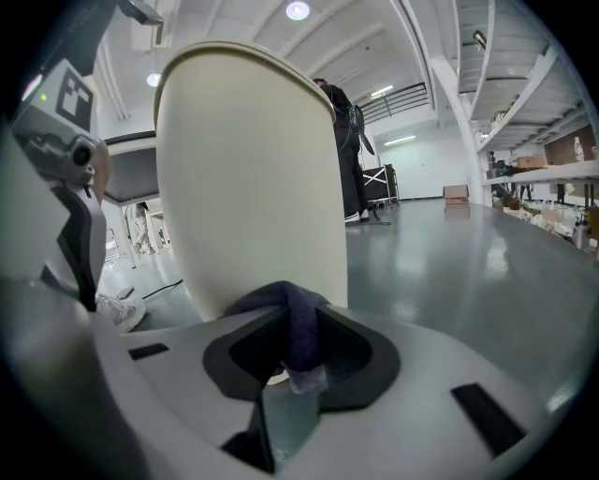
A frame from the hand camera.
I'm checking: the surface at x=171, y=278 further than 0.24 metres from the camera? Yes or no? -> yes
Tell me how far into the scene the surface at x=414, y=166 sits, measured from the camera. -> 3.741 metres
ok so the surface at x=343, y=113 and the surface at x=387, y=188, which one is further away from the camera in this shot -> the surface at x=387, y=188
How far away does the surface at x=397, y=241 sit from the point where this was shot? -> 0.613 metres
